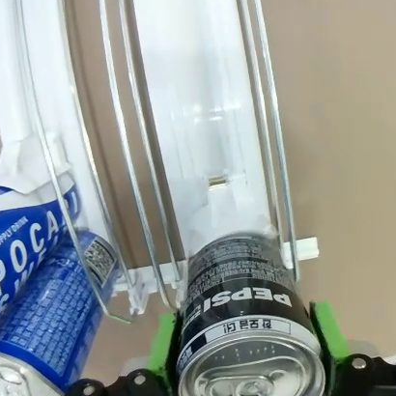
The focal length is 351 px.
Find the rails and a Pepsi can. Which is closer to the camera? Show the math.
Rails: at (267, 123), depth ≈ 22.9 cm
Pepsi can: at (246, 306), depth ≈ 11.5 cm
Depths: 11.5 < 22.9
Answer: Pepsi can
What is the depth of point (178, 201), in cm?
23.5
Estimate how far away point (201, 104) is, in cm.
21.6
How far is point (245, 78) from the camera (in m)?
0.213
